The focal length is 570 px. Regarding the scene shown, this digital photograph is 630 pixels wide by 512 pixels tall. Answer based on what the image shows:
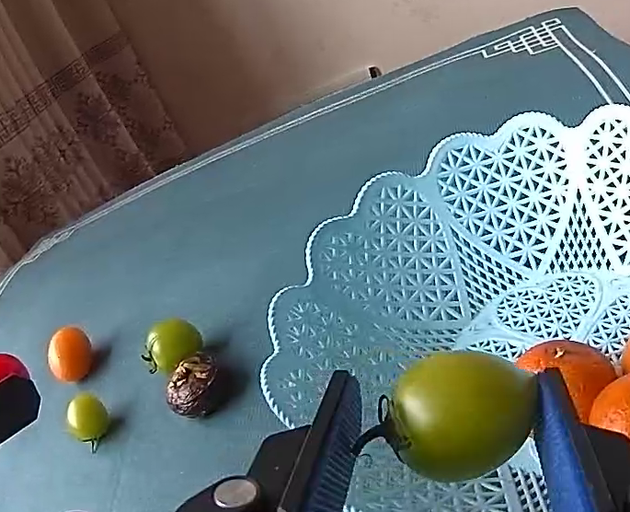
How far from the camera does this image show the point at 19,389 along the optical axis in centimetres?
18.7

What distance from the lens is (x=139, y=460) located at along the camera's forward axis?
12.01 inches

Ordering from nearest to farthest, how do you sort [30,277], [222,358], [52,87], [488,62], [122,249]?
1. [222,358]
2. [488,62]
3. [122,249]
4. [30,277]
5. [52,87]

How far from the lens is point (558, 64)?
0.409 metres

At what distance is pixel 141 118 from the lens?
1.497 metres

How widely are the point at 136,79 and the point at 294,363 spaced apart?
145.4 centimetres

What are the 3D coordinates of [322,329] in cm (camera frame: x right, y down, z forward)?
(0.3, 3.0, 23.0)

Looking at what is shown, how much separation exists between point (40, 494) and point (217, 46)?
4.504 ft

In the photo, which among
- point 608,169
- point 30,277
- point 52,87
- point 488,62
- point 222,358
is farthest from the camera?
point 52,87

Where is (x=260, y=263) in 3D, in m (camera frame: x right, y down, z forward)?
(-0.039, 0.006, 0.401)

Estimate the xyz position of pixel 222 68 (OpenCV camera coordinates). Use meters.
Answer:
(-0.278, -0.516, 1.523)

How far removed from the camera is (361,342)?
0.236 metres

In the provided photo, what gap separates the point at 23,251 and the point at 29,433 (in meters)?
0.606

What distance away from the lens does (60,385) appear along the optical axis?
0.414 m

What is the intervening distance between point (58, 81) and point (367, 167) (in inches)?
38.99

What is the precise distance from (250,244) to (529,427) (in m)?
0.340

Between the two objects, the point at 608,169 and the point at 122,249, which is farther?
the point at 122,249

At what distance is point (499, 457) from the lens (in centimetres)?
10.2

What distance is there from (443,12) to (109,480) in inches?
54.78

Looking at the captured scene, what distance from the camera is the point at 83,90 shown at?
1.175 metres

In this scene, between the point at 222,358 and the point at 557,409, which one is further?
the point at 222,358

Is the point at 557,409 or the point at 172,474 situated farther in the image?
the point at 172,474

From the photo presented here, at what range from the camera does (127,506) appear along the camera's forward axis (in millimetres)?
282
